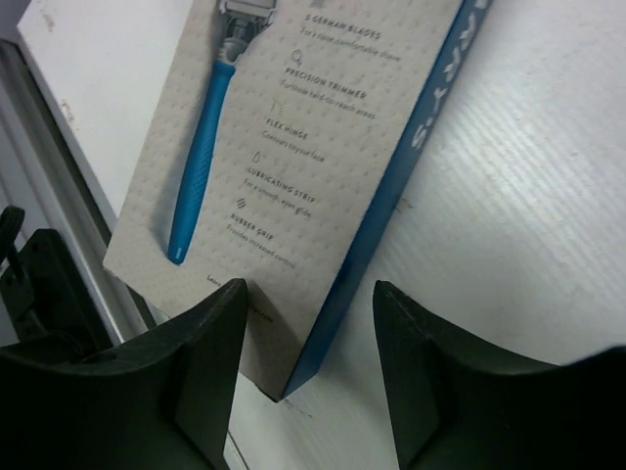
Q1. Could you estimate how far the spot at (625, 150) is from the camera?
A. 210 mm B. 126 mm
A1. B. 126 mm

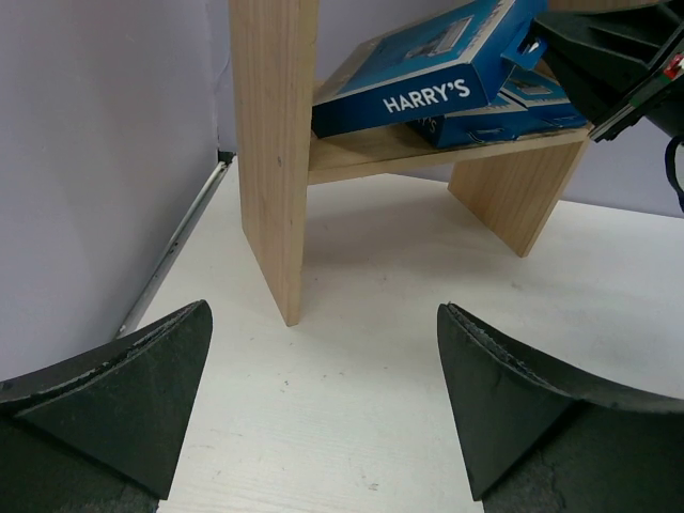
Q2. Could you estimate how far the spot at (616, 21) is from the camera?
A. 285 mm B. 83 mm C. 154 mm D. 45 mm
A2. A. 285 mm

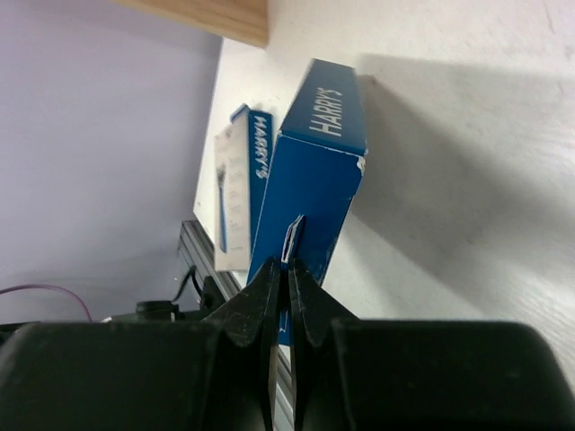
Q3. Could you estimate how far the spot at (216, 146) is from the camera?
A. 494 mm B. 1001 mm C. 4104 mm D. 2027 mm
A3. A. 494 mm

